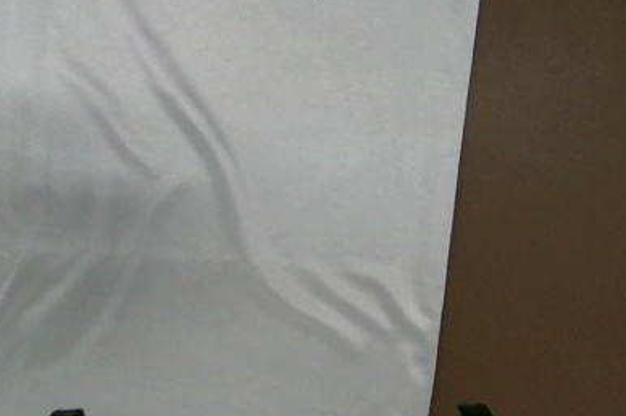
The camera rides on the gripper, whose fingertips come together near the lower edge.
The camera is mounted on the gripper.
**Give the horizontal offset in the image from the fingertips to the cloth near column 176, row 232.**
Left 11.6 cm.

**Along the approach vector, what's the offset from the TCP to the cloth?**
42.9 cm.

